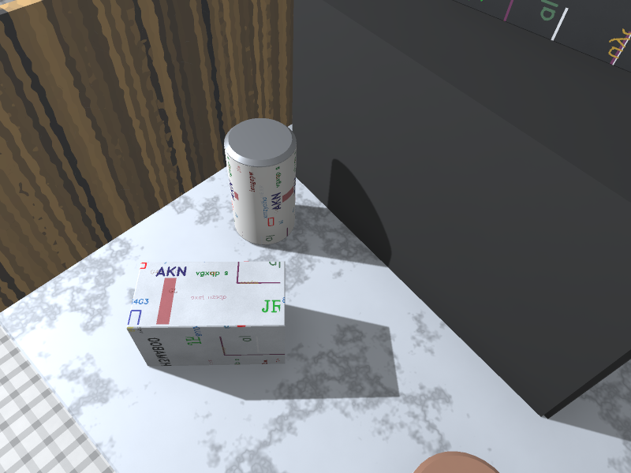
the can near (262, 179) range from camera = 427 mm
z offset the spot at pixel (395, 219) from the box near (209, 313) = 74 mm
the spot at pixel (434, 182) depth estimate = 379 mm
